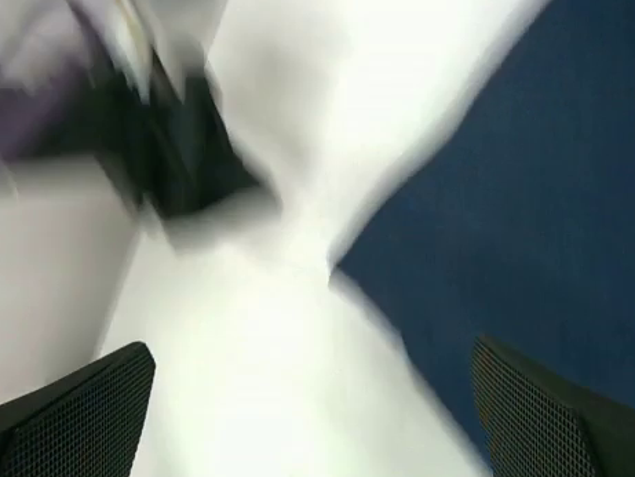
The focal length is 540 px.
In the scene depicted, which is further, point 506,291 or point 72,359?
point 72,359

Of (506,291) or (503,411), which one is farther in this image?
(506,291)

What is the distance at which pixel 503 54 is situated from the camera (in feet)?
1.028

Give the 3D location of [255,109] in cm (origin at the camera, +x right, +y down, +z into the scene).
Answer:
(-5.0, -10.3, 44.5)

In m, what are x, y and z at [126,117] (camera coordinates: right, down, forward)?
(-0.099, -0.062, 0.286)

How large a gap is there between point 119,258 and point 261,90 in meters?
0.288

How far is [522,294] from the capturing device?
28.4cm

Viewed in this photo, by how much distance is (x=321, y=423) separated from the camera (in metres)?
0.363

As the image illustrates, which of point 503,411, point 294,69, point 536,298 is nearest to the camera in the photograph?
point 503,411

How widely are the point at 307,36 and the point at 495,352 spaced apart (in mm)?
346

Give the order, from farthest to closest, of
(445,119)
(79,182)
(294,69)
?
(79,182) > (294,69) > (445,119)

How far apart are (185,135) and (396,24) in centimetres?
16.8

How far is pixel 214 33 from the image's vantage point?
0.495 m

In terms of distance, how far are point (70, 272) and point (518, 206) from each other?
0.478 m

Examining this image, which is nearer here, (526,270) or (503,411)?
(503,411)

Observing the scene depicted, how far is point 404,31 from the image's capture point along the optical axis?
36.0 centimetres

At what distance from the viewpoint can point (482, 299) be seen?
0.977 feet

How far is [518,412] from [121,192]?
10.01 inches

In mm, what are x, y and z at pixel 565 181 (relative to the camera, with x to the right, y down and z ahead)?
(128, -29, 279)

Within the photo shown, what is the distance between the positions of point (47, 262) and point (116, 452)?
501mm

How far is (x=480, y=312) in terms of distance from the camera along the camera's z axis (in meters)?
0.298

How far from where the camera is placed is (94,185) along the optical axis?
1.856 ft

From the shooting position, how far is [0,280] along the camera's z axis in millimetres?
536
